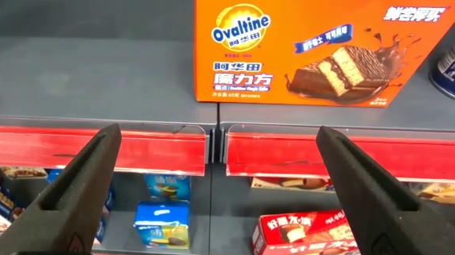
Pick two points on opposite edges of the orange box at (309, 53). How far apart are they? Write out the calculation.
True size ≈ 17.2 cm
Endpoints: (196, 53), (428, 53)
Size in pixels = 428 − 196 = 232 px
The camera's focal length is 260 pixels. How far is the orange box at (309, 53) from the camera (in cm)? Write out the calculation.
Depth = focal length × true size ÷ size in pixels = 260 × 17.2 ÷ 232 = 19.3 cm
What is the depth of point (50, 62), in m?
0.284
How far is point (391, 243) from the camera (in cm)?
7.5
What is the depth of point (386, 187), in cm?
8.6
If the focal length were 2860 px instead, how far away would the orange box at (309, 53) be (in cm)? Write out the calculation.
Depth = focal length × true size ÷ size in pixels = 2860 × 17.2 ÷ 232 = 212.0 cm
